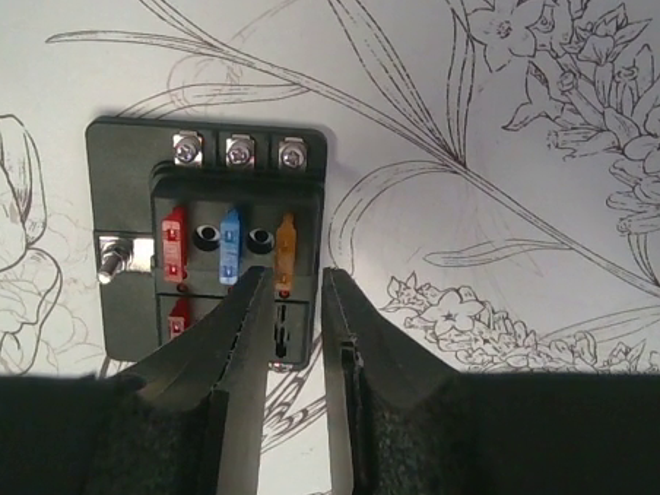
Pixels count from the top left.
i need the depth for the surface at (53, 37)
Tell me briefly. It's 15.3 cm away.
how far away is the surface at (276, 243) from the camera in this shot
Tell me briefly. It's about 16.2 cm away.
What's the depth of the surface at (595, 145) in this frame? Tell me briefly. I'd say 17.3 cm.
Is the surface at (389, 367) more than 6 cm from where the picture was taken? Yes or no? yes
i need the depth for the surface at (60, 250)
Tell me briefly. Maybe 18.4 cm.
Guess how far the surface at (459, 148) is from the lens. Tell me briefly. I'd say 17.2 cm.
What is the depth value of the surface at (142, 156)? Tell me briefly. Its depth is about 16.6 cm.
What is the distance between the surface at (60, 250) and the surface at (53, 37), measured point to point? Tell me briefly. roughly 6.8 cm
